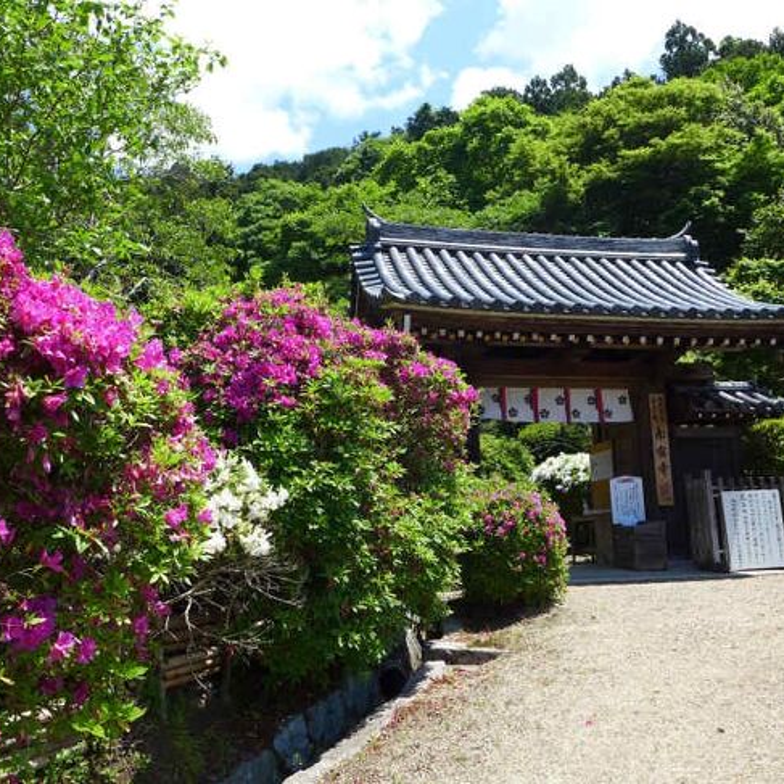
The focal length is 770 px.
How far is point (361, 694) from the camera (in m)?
5.527
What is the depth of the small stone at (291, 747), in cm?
462.5
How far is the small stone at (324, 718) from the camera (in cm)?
501.6
